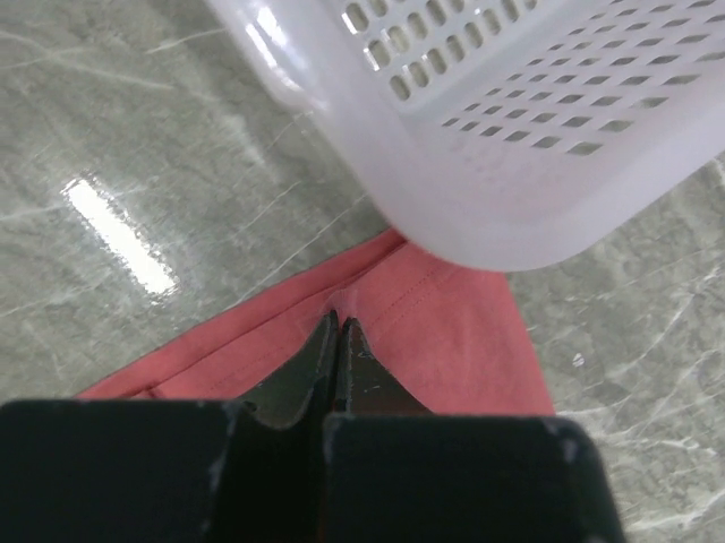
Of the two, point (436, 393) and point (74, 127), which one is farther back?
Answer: Comparing point (74, 127) and point (436, 393), the more distant object is point (436, 393).
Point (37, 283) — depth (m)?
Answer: The estimated depth of point (37, 283) from the camera is 0.177 m.
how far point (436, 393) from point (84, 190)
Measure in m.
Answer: Measured point to point, point (436, 393) and point (84, 190) are 0.177 m apart.
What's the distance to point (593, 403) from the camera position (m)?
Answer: Measured from the camera, point (593, 403) is 0.242 m away.
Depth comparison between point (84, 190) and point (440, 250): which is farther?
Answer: Of point (84, 190) and point (440, 250), the more remote from the camera is point (84, 190).
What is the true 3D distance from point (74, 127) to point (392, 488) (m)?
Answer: From point (74, 127) to point (392, 488) it is 0.192 m.
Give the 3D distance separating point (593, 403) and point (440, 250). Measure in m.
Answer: Straight-line distance, point (593, 403) to point (440, 250): 0.199 m.
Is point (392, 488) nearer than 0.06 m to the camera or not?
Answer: yes
